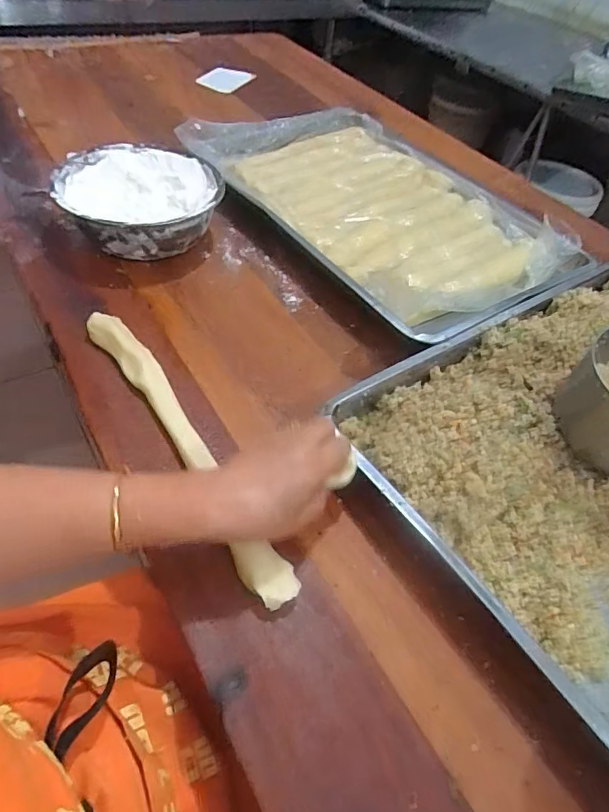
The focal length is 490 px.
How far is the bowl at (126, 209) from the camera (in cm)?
69.2
